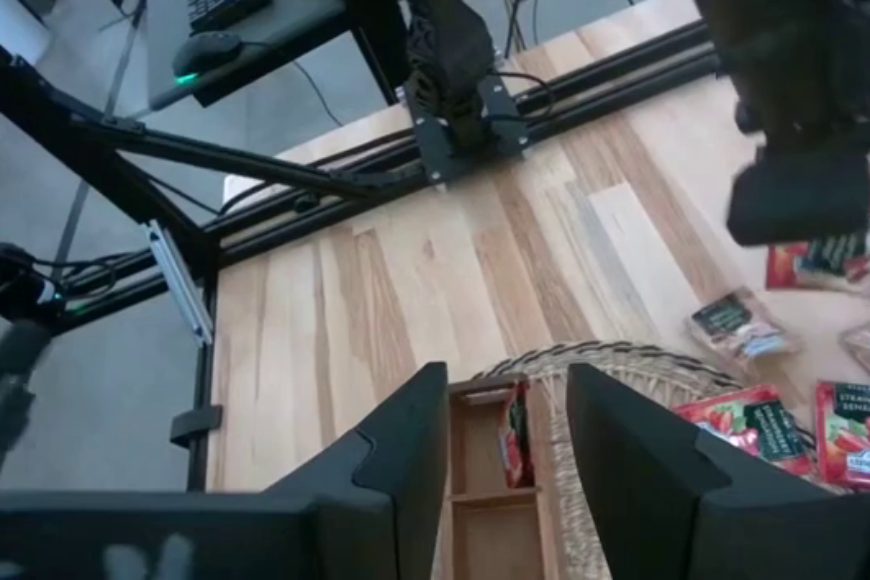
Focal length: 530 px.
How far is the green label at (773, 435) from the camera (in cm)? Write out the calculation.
True size ≈ 3.9 cm
Opposite edges: (762, 403), (782, 457)
Size in the image = √((782 - 762)² + (457 - 403)²) = 58 px
Depth = focal length · true size / size in the image = 530 · 3.9 / 58 = 35.6 cm
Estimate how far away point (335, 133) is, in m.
0.763
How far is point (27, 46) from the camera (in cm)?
353.8
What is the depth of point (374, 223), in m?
0.640
